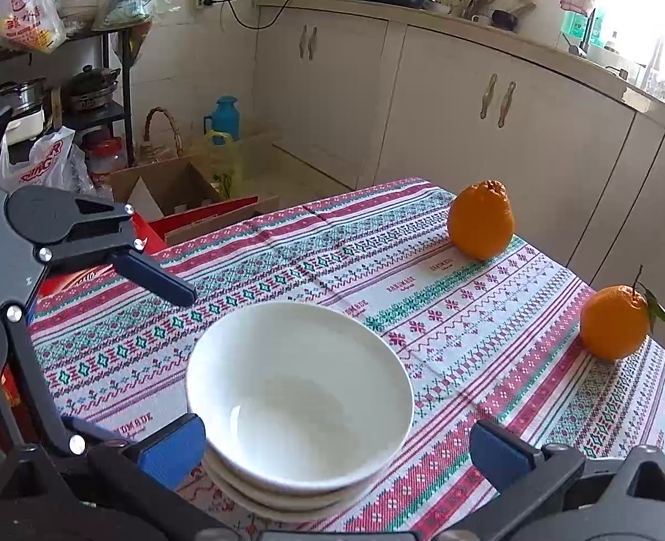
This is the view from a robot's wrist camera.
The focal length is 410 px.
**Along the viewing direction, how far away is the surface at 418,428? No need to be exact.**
about 0.28 m

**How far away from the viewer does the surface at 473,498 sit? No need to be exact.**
about 0.24 m

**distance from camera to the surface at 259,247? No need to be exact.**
about 0.43 m

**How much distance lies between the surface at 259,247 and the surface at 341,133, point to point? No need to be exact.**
about 1.23 m

